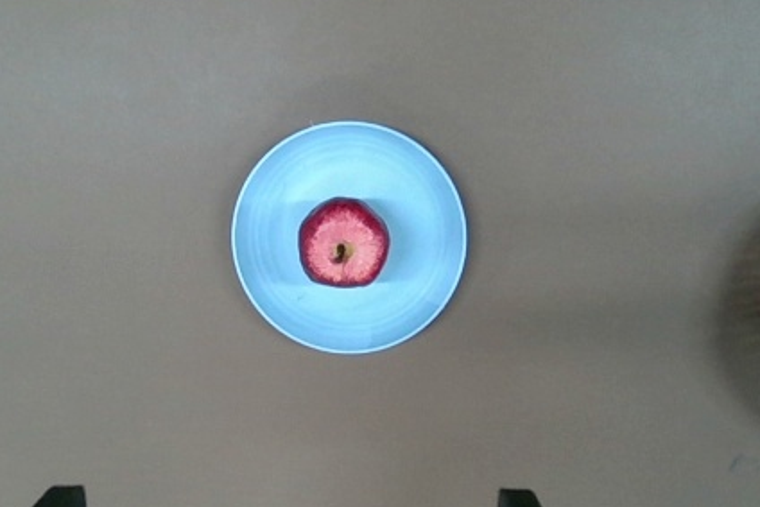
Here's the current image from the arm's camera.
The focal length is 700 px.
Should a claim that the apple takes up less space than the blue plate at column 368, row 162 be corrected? no
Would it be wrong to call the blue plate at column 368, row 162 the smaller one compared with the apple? yes
